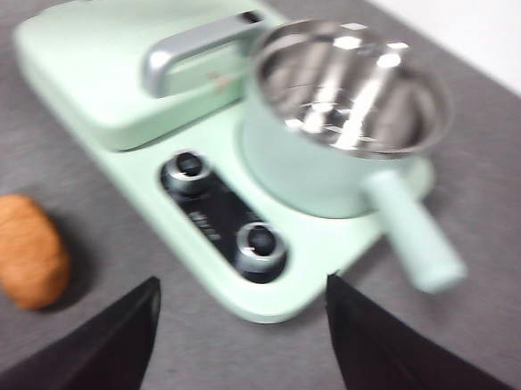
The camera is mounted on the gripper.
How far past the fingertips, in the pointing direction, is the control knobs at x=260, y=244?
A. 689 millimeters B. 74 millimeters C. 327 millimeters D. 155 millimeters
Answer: D
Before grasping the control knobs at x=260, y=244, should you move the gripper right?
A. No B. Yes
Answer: B
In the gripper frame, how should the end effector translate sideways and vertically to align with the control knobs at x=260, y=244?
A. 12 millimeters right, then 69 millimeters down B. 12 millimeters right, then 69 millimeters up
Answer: A
